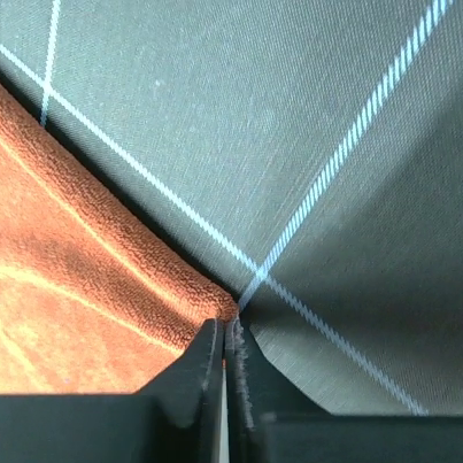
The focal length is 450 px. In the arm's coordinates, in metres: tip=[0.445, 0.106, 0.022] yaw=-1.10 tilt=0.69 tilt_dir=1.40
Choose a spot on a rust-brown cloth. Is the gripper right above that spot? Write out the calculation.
Rust-brown cloth: pixel (25, 275)
Spot straight below the gripper: (232, 322)
Gap right in the image ~ -0.114 m
Gap up in the image ~ -0.014 m (measured parallel to the ground, though from here the point appears above the landing spot)
Image right, in the arm's axes = (cos(yaw), sin(yaw)) = (cos(-1.10), sin(-1.10)) = (0.454, -0.891)
Image up, in the arm's axes = (-sin(yaw), cos(yaw)) = (0.891, 0.454)
Move = gap right * image right + gap up * image up = -0.114 * (0.454, -0.891) + (-0.014) * (0.891, 0.454) = (-0.064, 0.095) m
New position = tip + move = (0.445, 0.106) + (-0.064, 0.095) = (0.381, 0.201) m
Length of the move = sqrt((-0.064)**2 + 0.095**2) = 0.115 m
Lined up (within 0.02 m)? 0.115 >= 0.02, so no
